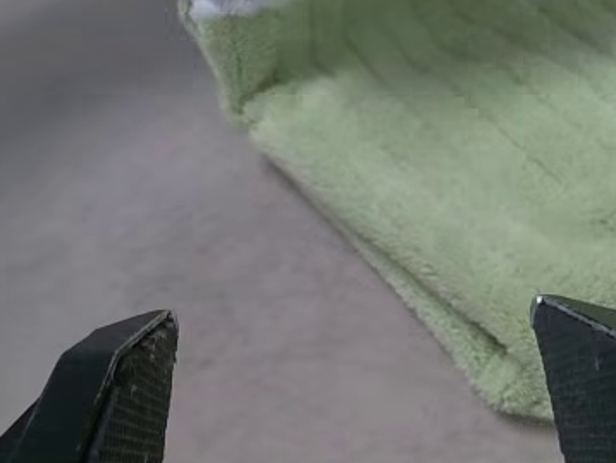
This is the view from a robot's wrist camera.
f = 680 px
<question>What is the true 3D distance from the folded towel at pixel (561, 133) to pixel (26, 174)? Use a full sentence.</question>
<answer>The straight-line distance between the folded towel at pixel (561, 133) and pixel (26, 174) is 16.1 centimetres.</answer>
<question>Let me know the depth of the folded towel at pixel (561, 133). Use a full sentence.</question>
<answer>The photo places the folded towel at pixel (561, 133) at a depth of 18.6 centimetres.</answer>
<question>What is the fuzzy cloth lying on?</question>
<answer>A grey surface</answer>
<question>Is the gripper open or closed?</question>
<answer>The gripper is open.</answer>
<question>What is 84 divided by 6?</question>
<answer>84 divided by 6 is 14.</answer>
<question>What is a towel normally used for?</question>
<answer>A towel is normally used for drying or wiping things.</answer>
